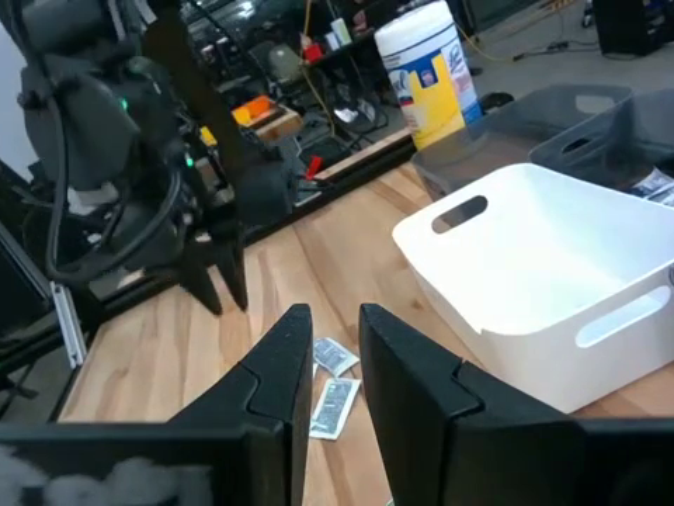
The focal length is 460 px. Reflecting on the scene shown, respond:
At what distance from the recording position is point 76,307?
74.5cm

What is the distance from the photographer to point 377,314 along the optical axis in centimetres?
10.1

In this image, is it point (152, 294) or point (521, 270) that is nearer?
point (521, 270)

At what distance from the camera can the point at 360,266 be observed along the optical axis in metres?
0.560

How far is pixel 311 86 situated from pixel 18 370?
3.565m

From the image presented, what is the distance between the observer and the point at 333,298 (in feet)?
1.710

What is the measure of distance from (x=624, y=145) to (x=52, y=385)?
789mm

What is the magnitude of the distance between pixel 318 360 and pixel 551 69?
148.57 inches

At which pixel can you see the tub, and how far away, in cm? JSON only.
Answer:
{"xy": [551, 267], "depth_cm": 40.9}

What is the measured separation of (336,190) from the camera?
0.794 meters

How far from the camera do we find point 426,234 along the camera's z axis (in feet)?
1.394

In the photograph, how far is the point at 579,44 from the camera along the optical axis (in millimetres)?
3706

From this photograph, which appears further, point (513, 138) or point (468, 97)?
point (468, 97)

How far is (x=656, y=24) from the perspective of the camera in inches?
116.00

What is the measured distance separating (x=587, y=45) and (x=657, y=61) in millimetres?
884

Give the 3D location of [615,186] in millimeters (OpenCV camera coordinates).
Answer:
(268, -65, 464)

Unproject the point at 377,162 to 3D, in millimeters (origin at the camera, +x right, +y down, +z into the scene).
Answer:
(68, -158, 813)

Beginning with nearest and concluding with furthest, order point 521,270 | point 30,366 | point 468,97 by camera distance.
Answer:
point 521,270 < point 468,97 < point 30,366
